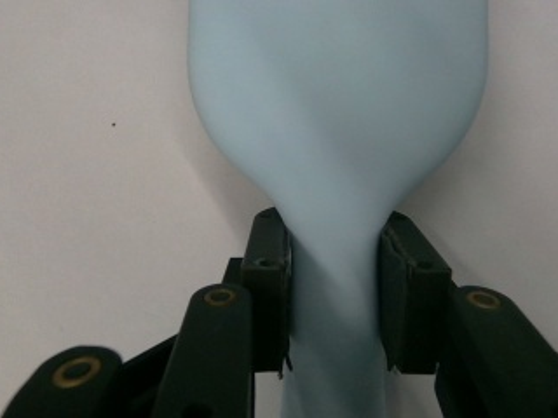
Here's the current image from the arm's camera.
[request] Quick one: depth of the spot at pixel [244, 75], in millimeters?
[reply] around 70 mm
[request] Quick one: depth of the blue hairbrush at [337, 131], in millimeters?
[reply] around 70 mm
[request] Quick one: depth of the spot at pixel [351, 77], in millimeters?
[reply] around 69 mm
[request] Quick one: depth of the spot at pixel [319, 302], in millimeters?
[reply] around 80 mm
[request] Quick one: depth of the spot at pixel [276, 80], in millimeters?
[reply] around 69 mm
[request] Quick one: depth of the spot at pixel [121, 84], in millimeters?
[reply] around 129 mm
